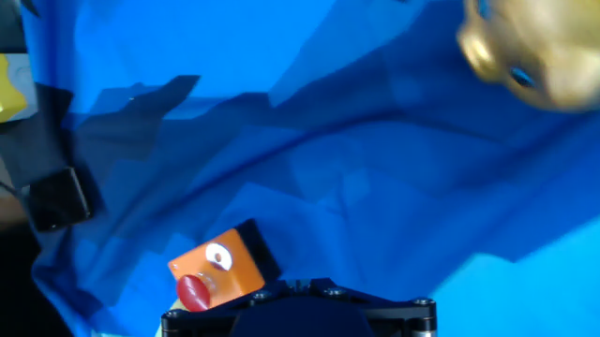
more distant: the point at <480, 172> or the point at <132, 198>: the point at <132, 198>
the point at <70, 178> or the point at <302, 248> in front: the point at <302, 248>
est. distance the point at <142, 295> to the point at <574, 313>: 45.2 cm
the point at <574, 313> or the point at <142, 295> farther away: the point at <142, 295>
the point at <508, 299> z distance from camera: 31.3 cm
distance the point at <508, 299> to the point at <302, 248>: 17.1 cm
